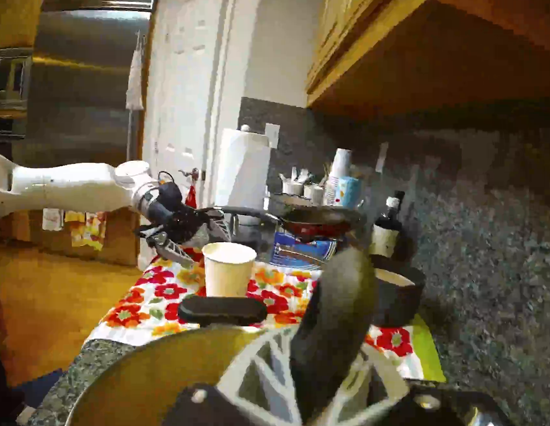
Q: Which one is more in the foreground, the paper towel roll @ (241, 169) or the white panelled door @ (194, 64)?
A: It's the paper towel roll.
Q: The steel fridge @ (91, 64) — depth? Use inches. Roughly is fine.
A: Looks like 85 inches.
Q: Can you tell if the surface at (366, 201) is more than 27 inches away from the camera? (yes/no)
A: Yes.
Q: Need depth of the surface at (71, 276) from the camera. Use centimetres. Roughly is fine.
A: That's 222 centimetres.
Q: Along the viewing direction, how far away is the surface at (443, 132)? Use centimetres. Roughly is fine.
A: The camera is 75 centimetres from the surface at (443, 132).
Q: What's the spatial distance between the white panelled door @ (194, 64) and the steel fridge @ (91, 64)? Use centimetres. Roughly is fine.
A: ~92 centimetres
